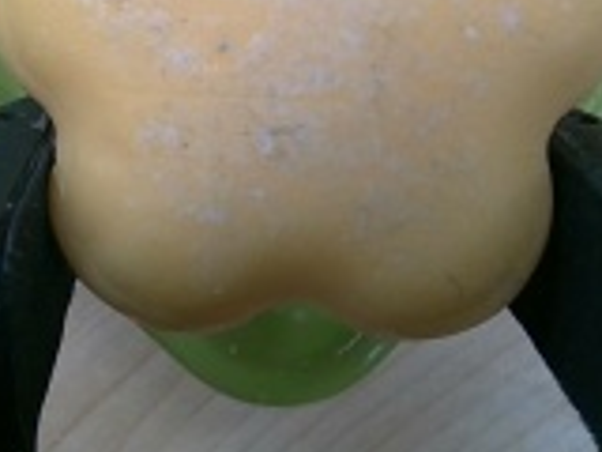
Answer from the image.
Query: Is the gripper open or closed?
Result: The gripper looks partly closed, with its fingers against both sides of the orange lobed object.
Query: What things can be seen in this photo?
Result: An orange lobed object, a green rounded object, black gripper fingers and a pale wood-grain surface.
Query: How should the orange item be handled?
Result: Grip it gently but firmly by its sides, since its smooth, rounded edges could slip.
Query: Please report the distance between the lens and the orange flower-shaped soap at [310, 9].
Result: about 7 centimeters
